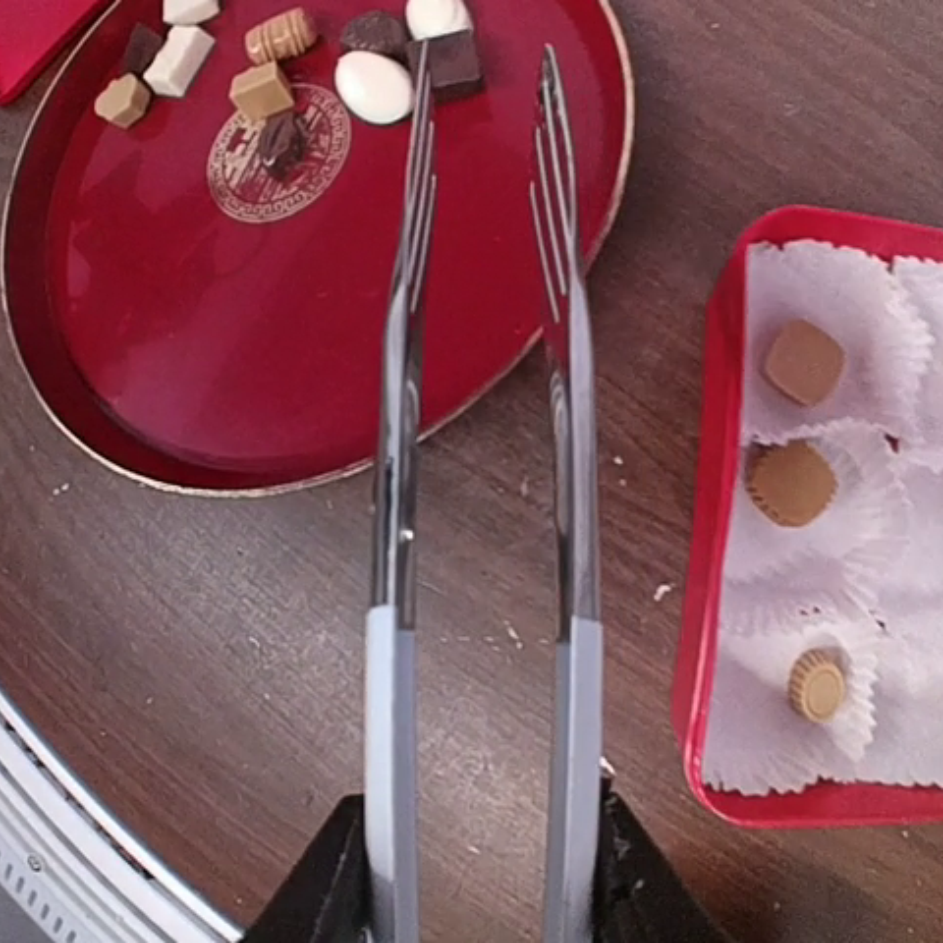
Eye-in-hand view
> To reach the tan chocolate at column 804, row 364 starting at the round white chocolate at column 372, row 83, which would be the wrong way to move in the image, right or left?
Left
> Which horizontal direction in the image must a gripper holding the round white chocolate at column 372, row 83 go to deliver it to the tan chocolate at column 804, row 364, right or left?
Right
